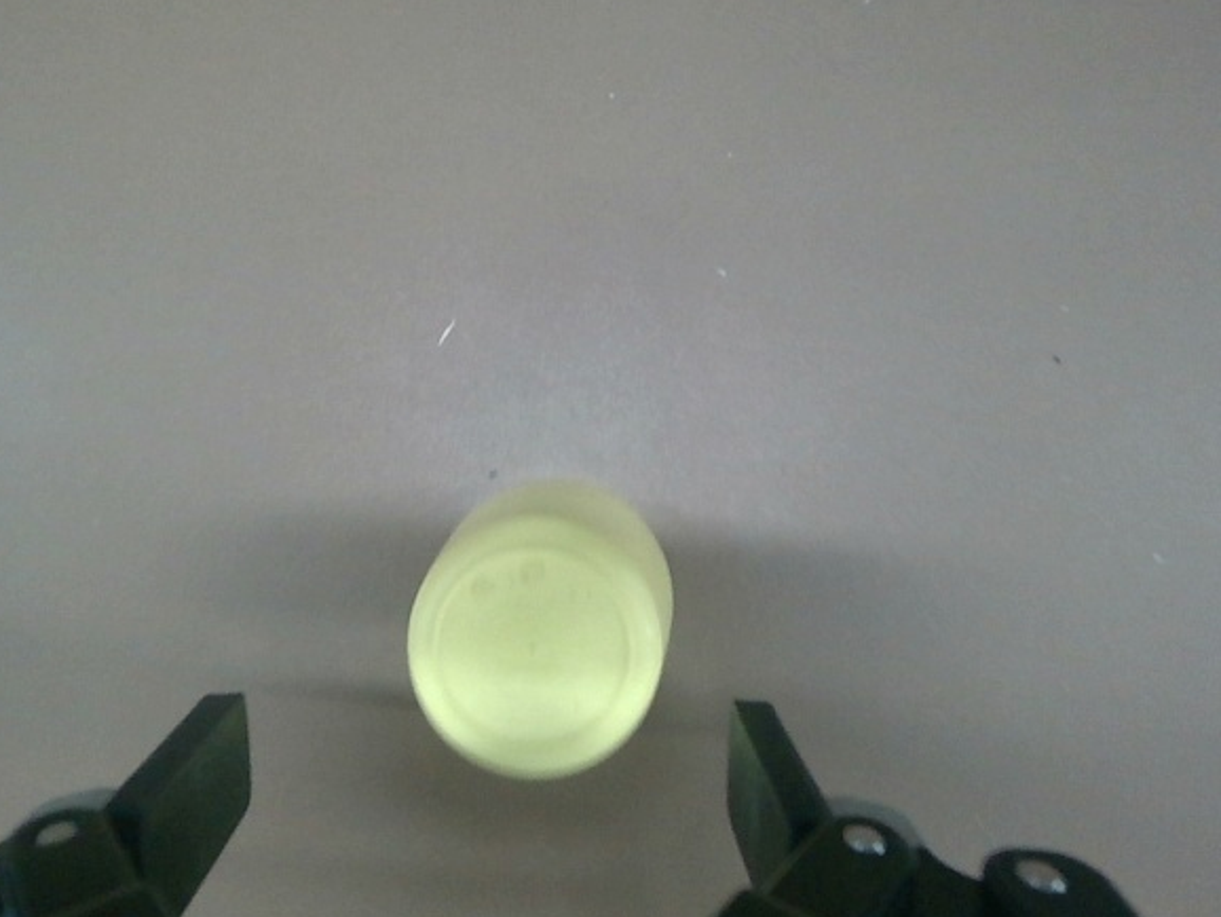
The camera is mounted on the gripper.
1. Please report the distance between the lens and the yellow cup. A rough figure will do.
about 17 centimeters
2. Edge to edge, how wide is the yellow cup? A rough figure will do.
about 6 centimeters
